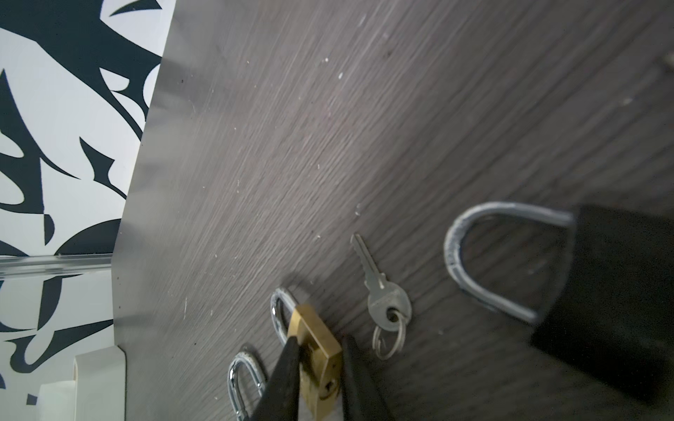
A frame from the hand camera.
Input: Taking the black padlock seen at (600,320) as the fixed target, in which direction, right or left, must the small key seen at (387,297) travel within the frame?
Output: Right
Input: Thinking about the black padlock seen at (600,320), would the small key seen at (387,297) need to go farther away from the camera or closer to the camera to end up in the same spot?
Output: Closer
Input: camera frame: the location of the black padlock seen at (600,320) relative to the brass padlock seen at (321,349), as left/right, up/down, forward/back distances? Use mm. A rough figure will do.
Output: Right by 54 millimeters, then up by 28 millimeters, then back by 42 millimeters
